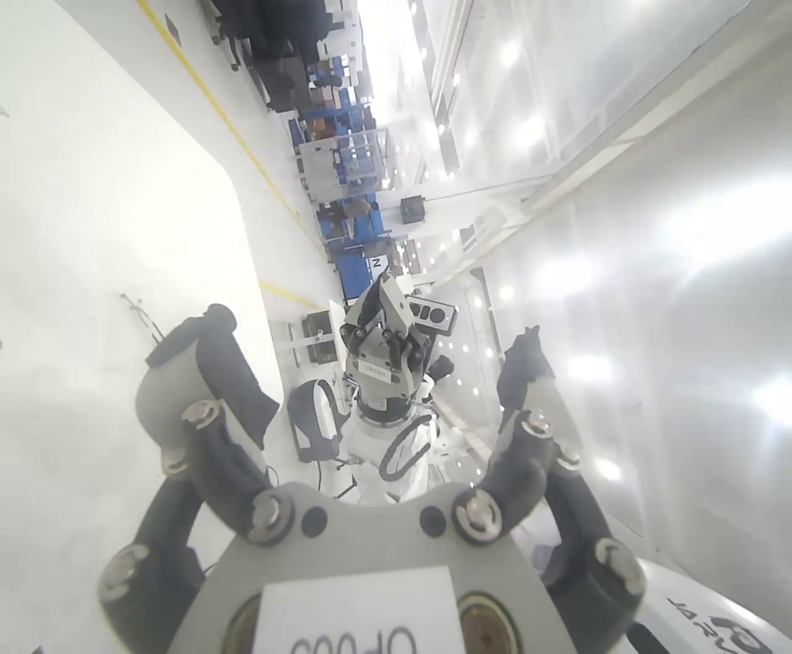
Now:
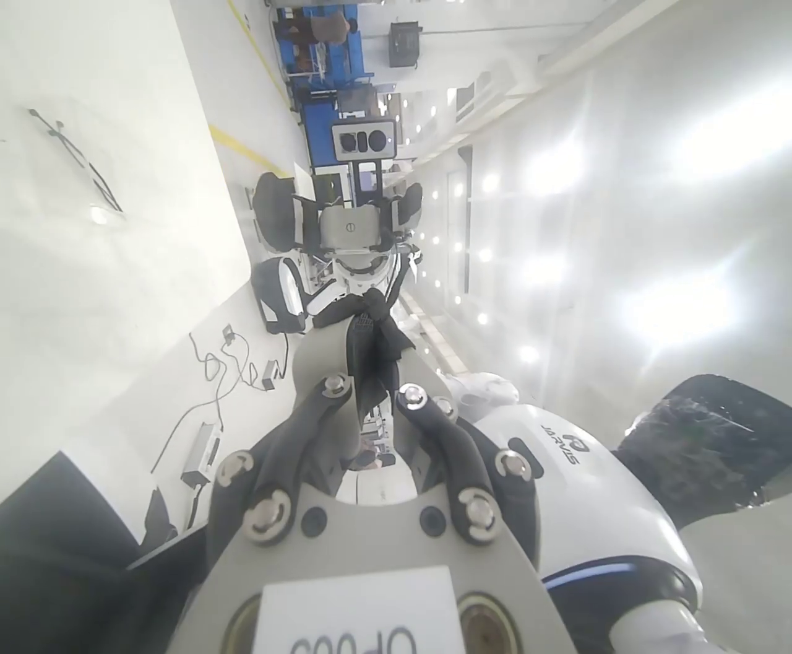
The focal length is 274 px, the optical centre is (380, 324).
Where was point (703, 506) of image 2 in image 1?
out of view
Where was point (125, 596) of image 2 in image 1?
out of view
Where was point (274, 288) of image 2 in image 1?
[308, 412]
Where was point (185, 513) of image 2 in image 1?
out of view
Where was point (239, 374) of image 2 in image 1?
hidden
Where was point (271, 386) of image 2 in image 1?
hidden
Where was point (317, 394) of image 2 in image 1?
moved
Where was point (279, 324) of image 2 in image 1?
[312, 451]
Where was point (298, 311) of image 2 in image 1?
[332, 434]
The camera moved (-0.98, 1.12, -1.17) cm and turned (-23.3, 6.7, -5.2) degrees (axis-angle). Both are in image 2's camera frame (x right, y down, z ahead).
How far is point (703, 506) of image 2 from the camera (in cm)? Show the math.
Match in image 1: out of view, so can't triangulate
Depth ≈ 41.6 cm
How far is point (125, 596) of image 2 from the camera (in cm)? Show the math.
Match in image 1: out of view, so can't triangulate
Depth ≈ 51.6 cm
